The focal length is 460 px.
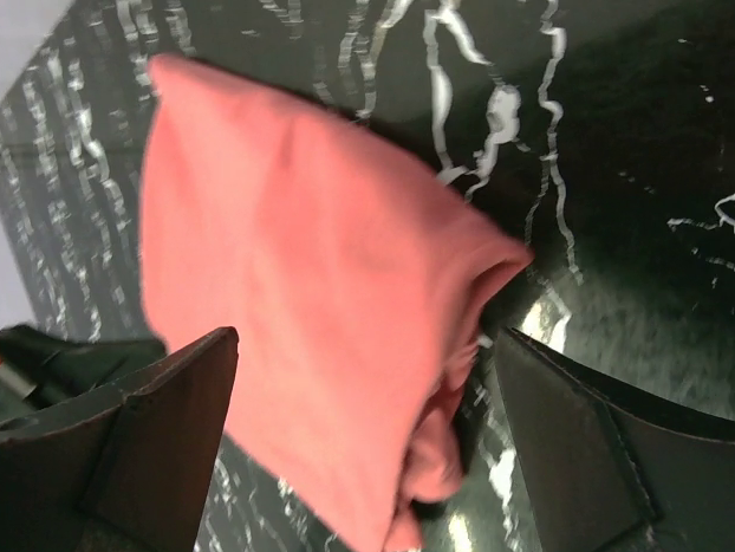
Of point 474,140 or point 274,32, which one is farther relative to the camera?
point 274,32

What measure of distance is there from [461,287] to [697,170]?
82mm

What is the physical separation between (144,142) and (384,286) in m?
0.261

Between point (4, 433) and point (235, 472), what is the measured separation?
0.360 m

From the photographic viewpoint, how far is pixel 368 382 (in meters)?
0.209

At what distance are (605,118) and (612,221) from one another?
0.115 ft

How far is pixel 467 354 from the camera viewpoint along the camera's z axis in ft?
0.646

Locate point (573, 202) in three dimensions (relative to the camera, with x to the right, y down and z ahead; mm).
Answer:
(75, -27, 167)

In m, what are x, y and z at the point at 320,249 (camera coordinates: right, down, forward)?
(-0.021, -0.012, 0.209)

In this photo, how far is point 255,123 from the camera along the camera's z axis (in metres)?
0.222

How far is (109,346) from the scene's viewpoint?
0.372 meters

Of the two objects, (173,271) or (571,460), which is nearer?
(571,460)

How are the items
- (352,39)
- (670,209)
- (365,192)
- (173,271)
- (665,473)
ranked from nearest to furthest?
(665,473) < (670,209) < (365,192) < (352,39) < (173,271)

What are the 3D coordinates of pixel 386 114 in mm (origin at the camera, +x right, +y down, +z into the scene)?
(9, -73, 208)

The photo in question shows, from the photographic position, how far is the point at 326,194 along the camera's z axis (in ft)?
0.654

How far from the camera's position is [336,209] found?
0.645 ft

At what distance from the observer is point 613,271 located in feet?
0.541

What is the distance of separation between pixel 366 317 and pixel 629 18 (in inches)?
5.50

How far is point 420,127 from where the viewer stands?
199 mm

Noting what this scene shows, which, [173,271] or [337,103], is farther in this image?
[173,271]

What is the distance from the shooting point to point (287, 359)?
24.5 centimetres

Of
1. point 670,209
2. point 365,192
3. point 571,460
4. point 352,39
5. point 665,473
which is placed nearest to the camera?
point 665,473

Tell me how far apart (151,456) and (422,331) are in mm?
109
